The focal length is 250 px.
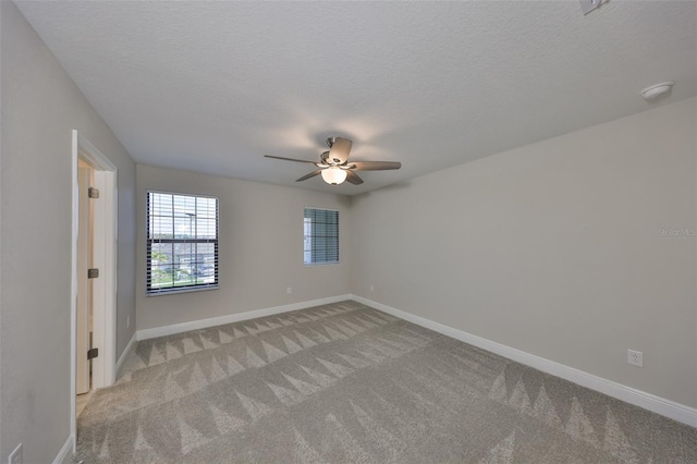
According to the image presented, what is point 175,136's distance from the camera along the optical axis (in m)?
2.42

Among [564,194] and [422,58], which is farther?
[564,194]

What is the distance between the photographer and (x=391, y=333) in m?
3.56

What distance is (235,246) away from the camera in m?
4.07

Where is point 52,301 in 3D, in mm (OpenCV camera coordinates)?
(-1616, 378, 1349)

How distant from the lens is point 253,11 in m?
1.09

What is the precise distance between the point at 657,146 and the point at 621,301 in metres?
1.30

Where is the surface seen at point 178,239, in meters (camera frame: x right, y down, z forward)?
(-2.51, 0.10, 3.63)

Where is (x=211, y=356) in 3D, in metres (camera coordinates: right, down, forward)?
(-1.58, 1.44, 2.85)

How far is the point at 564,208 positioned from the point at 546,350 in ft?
4.82

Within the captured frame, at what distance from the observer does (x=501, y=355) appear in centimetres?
289

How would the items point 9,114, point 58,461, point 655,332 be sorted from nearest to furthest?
point 9,114 < point 58,461 < point 655,332

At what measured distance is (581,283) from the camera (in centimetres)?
235

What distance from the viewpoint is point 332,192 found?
5105mm

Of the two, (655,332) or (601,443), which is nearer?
(601,443)

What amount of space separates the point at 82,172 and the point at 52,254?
48.3 inches

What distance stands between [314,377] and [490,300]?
7.42ft

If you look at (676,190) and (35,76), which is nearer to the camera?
(35,76)

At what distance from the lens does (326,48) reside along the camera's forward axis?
1.31 m

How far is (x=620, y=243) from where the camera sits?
7.02ft

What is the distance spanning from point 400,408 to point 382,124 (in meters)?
2.39

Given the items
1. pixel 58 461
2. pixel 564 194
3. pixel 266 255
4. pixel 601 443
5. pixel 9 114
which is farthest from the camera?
pixel 266 255

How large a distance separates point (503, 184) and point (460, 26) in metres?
2.21
